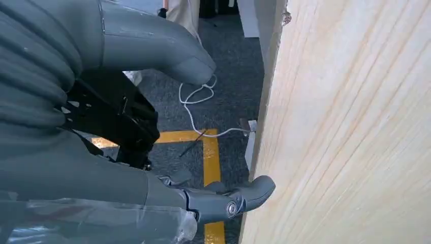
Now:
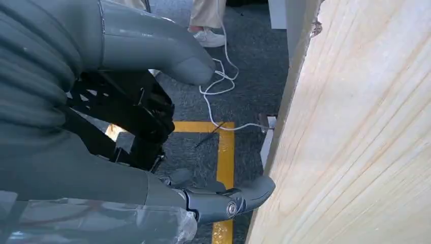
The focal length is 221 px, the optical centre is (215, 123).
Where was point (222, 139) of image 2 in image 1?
[206, 146]
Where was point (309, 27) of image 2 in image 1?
[280, 17]
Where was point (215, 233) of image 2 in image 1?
[207, 240]
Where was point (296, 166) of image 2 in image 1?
[280, 151]
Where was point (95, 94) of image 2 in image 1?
[77, 106]
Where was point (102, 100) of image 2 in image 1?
[85, 112]
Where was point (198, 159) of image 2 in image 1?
[184, 168]
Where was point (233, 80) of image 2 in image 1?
[212, 88]
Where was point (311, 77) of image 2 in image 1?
[286, 62]
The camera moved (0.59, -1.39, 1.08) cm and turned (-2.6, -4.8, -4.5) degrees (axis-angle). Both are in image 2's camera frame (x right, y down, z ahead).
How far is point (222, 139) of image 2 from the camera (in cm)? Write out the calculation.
Same point in image 1: (206, 146)
Lens distortion: small
With the camera's turn undone = (206, 146) rotated by (2.6, 4.8, 4.5) degrees = (223, 136)
Shift in y = 136 - 139 = -3 px, too small to triangulate
Depth ≈ 101.9 cm
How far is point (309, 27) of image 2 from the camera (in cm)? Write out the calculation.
Same point in image 1: (280, 17)
Lens distortion: small
With the camera's turn undone = (280, 17) rotated by (2.6, 4.8, 4.5) degrees = (312, 7)
Shift in y = 7 - 27 = -20 px
Pixels from centre = 7 - 123 = -116 px
Depth = (focal length × move down - pixels from centre × move ahead) / shift = (221 × (-1.39) - (-116) × 1.08) / (-20) = (-307.19 - (-125.28)) / (-20) = -181.91 / (-20) = 9.1 cm
